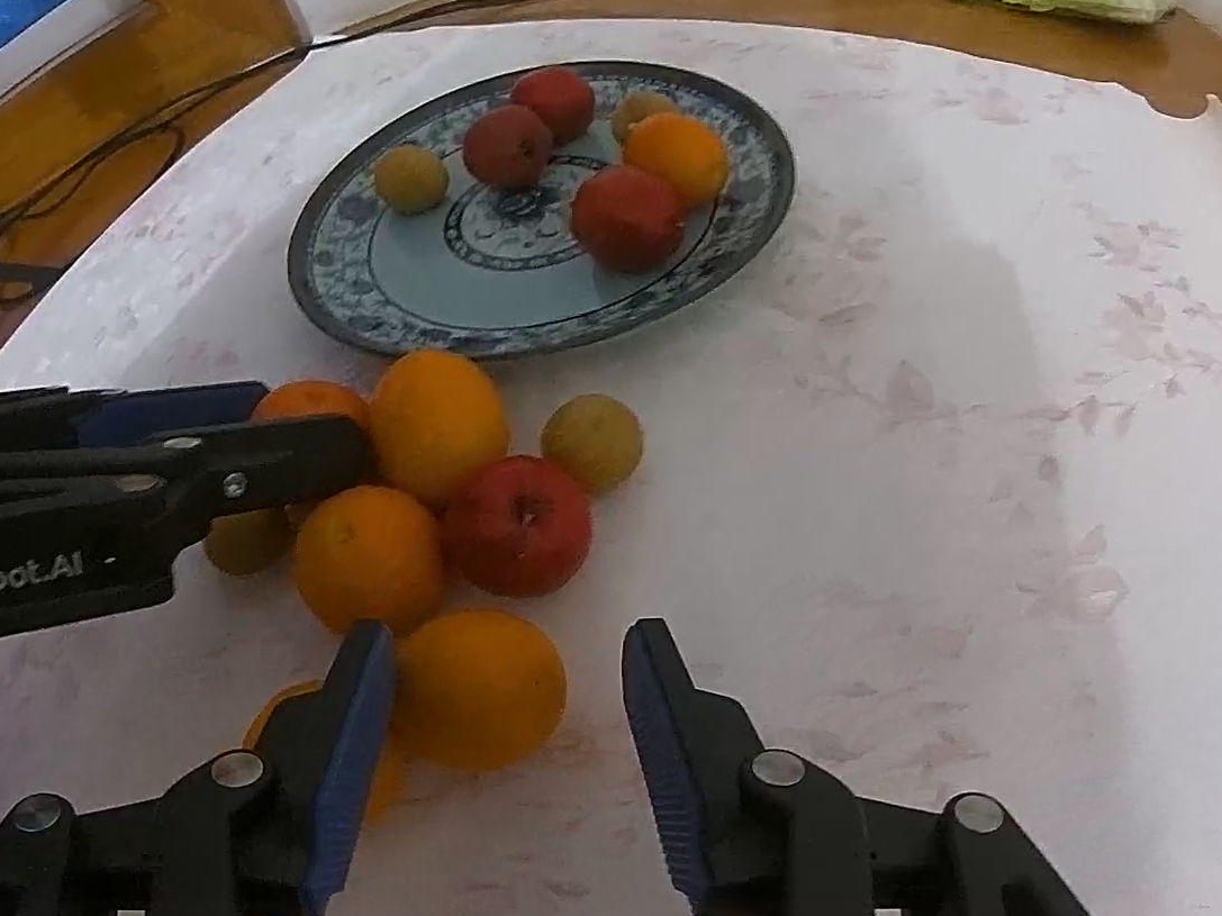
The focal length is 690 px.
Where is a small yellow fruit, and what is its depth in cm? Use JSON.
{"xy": [596, 433], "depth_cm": 15.4}
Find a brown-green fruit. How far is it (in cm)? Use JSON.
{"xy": [245, 545], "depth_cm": 16.8}
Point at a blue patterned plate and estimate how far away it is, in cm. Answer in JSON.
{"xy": [489, 275], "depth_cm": 21.7}
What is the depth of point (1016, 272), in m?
0.169
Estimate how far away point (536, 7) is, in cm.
39.0
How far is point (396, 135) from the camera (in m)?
0.269
